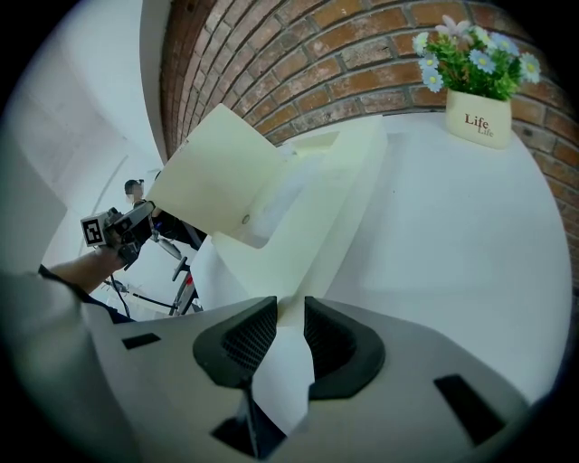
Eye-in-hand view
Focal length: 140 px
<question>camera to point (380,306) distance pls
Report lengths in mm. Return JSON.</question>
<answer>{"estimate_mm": 109}</answer>
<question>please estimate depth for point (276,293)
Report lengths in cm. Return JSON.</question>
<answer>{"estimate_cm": 12.1}</answer>
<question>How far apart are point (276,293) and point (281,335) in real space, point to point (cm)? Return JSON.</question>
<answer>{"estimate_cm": 7.9}</answer>
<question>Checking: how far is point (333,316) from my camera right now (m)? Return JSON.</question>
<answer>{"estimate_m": 0.072}</answer>
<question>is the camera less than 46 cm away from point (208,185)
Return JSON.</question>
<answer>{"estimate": true}</answer>
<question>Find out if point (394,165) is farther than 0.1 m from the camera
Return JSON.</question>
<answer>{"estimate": true}</answer>
